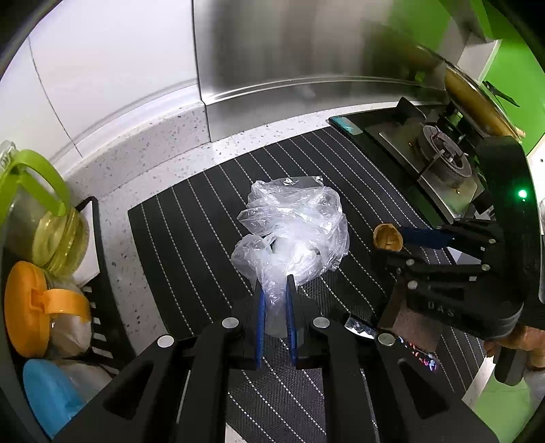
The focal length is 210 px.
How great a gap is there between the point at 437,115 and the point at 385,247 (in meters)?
0.551

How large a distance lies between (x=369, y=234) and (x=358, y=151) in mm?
132

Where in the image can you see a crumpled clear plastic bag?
(296, 225)

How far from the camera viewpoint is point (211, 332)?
0.072 m

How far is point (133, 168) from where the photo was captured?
20.2cm

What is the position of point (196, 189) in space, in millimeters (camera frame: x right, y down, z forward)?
(-84, -45, 213)

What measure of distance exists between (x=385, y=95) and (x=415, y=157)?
20.1 cm

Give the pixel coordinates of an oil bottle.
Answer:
(51, 218)

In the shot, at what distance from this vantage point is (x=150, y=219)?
19.2 centimetres

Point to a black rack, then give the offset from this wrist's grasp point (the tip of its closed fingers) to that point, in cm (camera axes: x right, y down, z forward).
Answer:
(108, 295), offset (-16.3, 2.9, 2.0)

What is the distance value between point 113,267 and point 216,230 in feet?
0.390

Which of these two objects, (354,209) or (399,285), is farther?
(354,209)

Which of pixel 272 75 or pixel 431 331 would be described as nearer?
pixel 431 331

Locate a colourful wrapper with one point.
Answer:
(418, 354)

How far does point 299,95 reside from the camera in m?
0.255

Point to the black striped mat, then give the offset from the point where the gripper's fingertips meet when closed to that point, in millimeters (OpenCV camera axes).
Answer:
[190, 239], offset (-79, -27, 57)

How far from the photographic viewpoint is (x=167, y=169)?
0.731ft

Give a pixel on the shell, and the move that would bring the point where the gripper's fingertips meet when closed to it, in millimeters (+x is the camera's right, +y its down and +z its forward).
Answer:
[386, 237], offset (118, -29, 67)

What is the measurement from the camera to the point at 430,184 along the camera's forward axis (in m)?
0.241

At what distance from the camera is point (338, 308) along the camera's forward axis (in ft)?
0.559

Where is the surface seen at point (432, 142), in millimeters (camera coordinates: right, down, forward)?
(253, -143, 244)

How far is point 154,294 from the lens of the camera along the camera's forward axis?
160mm

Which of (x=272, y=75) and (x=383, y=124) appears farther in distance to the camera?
(x=383, y=124)
